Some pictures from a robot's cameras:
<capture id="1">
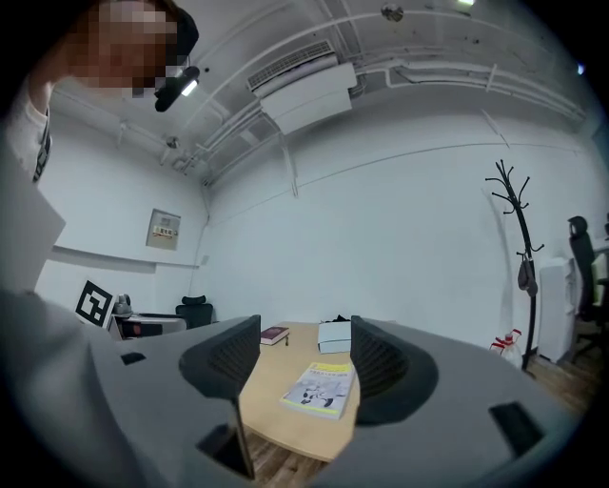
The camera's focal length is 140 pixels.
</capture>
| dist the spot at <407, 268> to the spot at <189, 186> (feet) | 10.0 |
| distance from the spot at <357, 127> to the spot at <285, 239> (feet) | 5.0 |
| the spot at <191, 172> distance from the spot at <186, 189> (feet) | 1.0 |
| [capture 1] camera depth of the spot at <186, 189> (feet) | 6.1 |
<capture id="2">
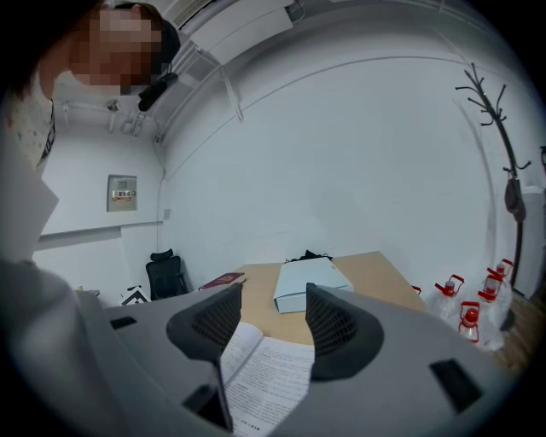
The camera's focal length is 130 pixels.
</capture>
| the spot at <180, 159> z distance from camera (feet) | 4.7 |
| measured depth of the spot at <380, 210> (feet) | 2.0 |
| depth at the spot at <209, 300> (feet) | 0.2 |
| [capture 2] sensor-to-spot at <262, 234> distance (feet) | 3.1 |
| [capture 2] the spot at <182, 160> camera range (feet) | 4.6 |
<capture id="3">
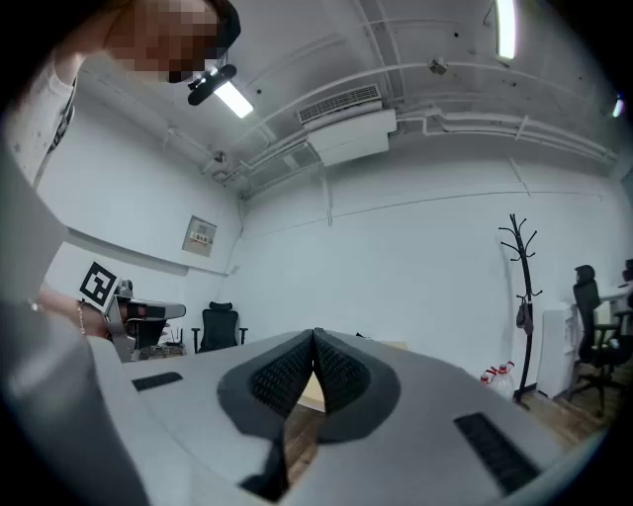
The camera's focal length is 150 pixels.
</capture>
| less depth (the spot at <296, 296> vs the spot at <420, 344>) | spot at <420, 344> |
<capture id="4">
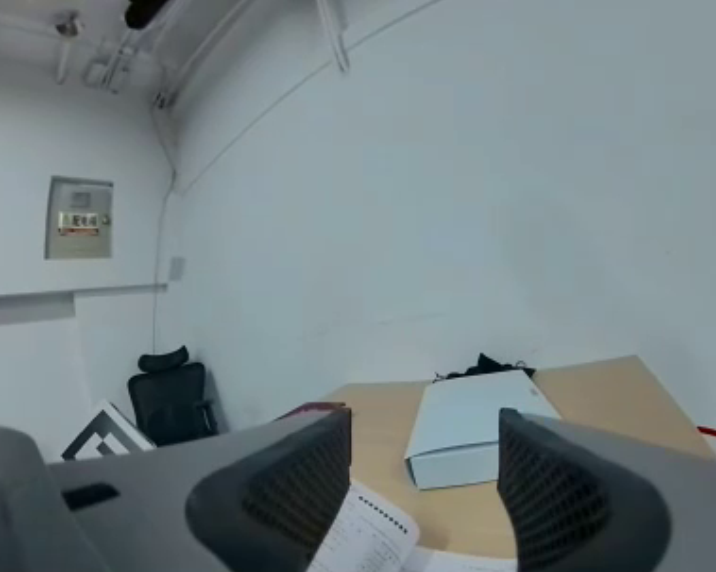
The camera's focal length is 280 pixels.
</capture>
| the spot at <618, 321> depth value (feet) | 1.8 |
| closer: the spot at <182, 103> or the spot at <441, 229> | spot at <441, 229> |
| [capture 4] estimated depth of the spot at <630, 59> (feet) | 1.4 |
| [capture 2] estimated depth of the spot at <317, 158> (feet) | 2.4 |
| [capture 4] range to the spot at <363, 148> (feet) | 3.2 |
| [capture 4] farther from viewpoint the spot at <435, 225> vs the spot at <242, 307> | spot at <242, 307> |
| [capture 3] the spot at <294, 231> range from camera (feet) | 6.4 |
